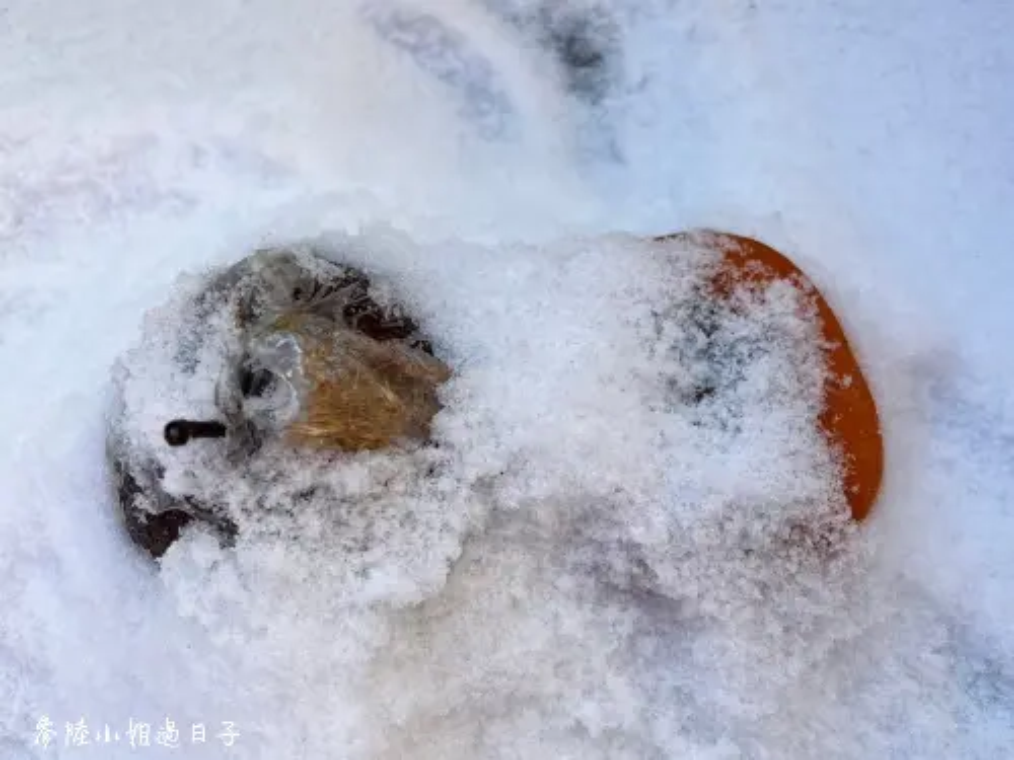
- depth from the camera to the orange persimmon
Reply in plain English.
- That's 38.6 centimeters.
